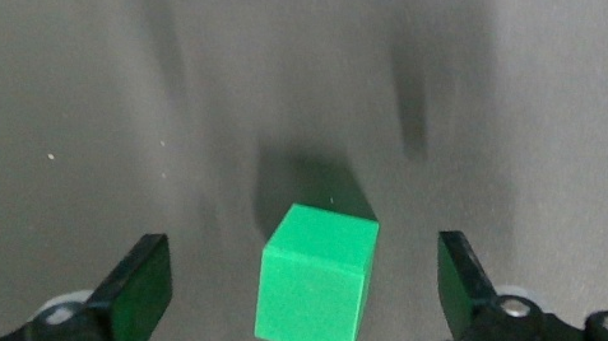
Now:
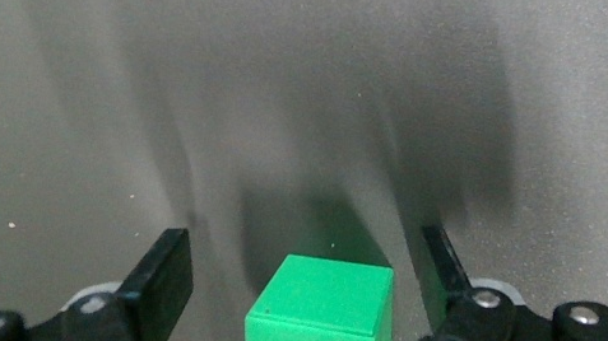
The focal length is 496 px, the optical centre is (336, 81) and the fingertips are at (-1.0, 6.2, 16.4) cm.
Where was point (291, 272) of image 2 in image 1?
[296, 217]
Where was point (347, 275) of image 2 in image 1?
[341, 225]
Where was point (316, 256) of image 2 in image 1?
[316, 206]
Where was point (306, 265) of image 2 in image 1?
[308, 211]
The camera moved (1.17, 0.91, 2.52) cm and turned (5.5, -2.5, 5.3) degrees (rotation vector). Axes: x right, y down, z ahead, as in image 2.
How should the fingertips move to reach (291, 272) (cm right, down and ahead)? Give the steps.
Match in image 1: (296, 217)
Lens distortion: small
With the camera's turn undone = (296, 217) rotated by (-5.5, 2.5, -5.3) degrees = (332, 272)
Parallax in x = 332 - 291 = 41 px
Pixels from centre = 332 - 336 = -4 px
Depth = (focal length * move right - pixels from centre * move ahead) / parallax = (496 * 1.17 - (-4) * 2.52) / 41 = (580.32 - (-10.08)) / 41 = 590.4 / 41 = 14.4 cm
Right of the camera = (x - centre x) * depth / focal length = (291 - 336) * 14.4 / 496 = -1.3 cm
Down from the camera = (y - centre y) * depth / focal length = (272 - 81) * 14.4 / 496 = 5.5 cm
Offset = (right, down, depth) - fingertips = (-1.3, 5.5, 14.4) - (-1.0, 6.2, 16.4) = (-0.3, -0.7, -2.0) cm
Between the fingers? yes
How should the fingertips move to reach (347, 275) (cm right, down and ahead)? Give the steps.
Match in image 1: (341, 225)
Lens distortion: small
With the camera's turn undone = (341, 225) rotated by (-5.5, 2.5, -5.3) degrees = (379, 276)
Parallax in x = 379 - 347 = 32 px
Pixels from centre = 379 - 336 = 43 px
Depth = (focal length * move right - pixels from centre * move ahead) / parallax = (496 * 1.17 - 43 * 2.52) / 32 = (580.32 - 108.36) / 32 = 471.96 / 32 = 14.7 cm
Right of the camera = (x - centre x) * depth / focal length = (347 - 336) * 14.7 / 496 = 0.3 cm
Down from the camera = (y - centre y) * depth / focal length = (275 - 81) * 14.7 / 496 = 5.7 cm
Offset = (right, down, depth) - fingertips = (0.3, 5.7, 14.7) - (-1.0, 6.2, 16.4) = (1.3, -0.5, -1.7) cm
Between the fingers? yes
